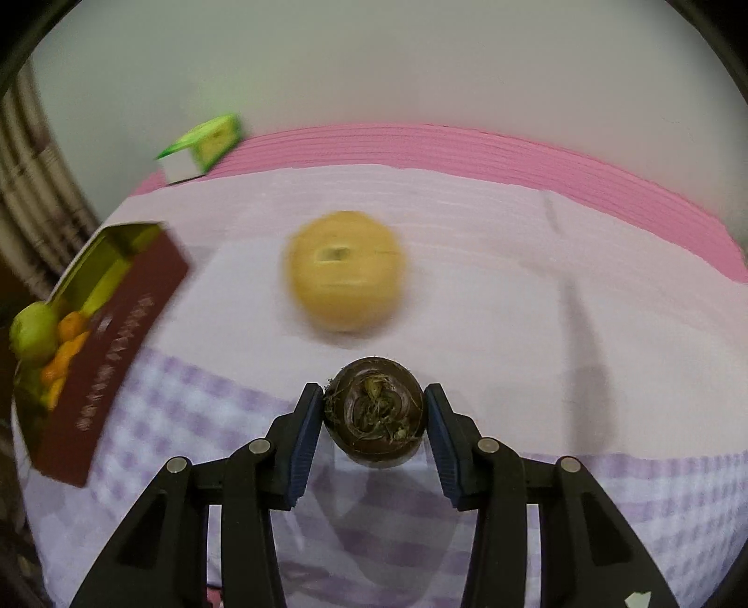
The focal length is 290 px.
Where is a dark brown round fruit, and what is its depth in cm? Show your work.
Position in the image: (375, 412)
Opposite edges: (324, 411), (426, 411)
Apparent span = 426 − 324 = 102 px
True span ≈ 3.8 cm
Depth = focal length × true span / apparent span = 290 × 3.8 / 102 = 10.8 cm
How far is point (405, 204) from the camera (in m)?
0.225
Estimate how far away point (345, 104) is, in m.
0.339
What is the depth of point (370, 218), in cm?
14.3
